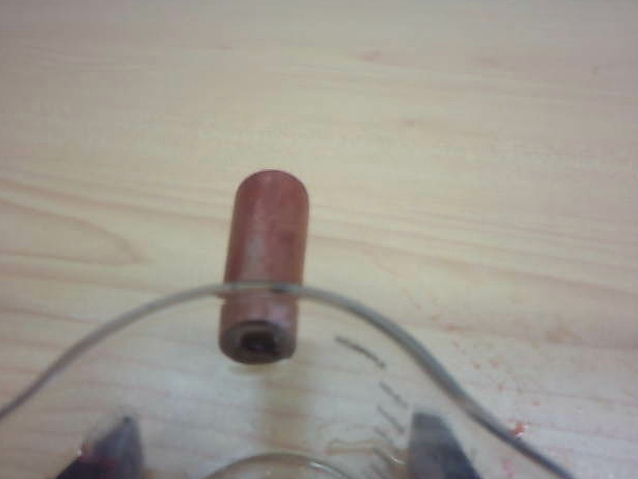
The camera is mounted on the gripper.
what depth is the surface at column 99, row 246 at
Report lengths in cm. 16.0
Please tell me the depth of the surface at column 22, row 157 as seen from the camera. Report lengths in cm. 20.3
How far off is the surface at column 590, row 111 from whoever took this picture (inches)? 8.9
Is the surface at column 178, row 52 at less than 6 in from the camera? No
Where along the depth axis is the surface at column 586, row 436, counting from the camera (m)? 0.110
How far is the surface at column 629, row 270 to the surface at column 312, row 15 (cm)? 27.8
